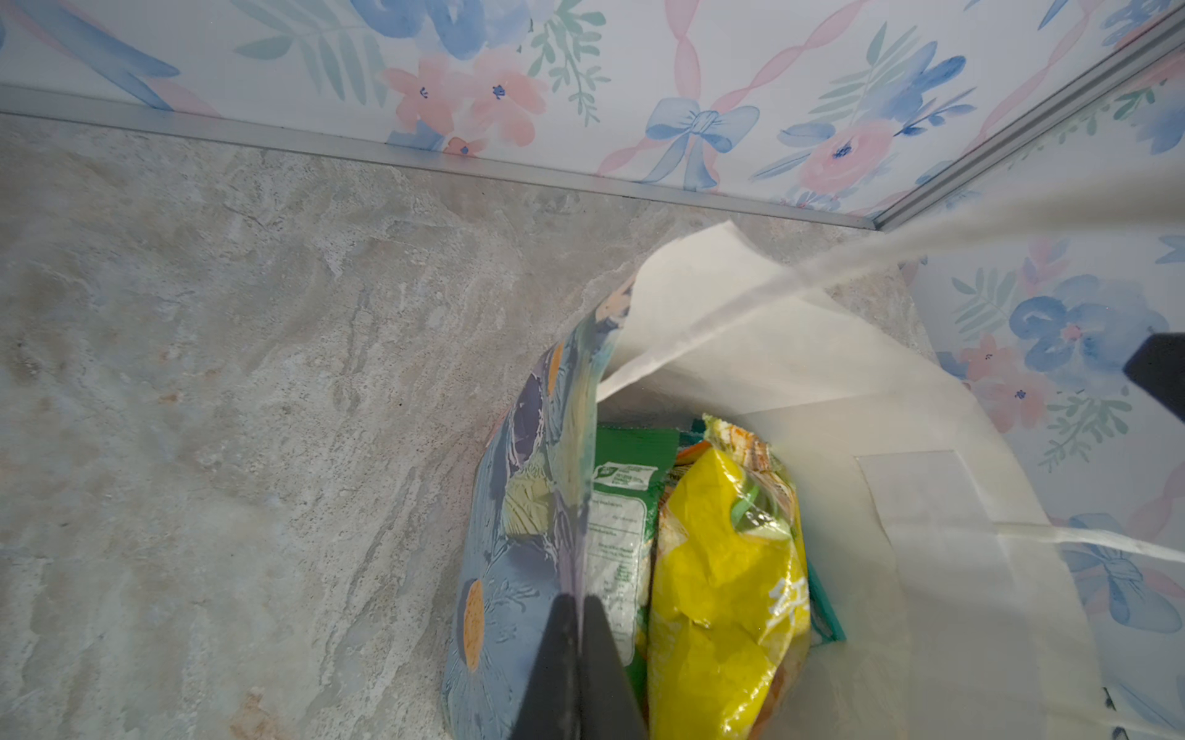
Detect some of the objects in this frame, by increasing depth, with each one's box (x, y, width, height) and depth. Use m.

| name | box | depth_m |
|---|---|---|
| yellow plastic packet | [647, 416, 163, 324] | 0.145 |
| green packet | [584, 426, 96, 280] | 0.160 |
| white shopping bag | [598, 224, 513, 516] | 0.185 |

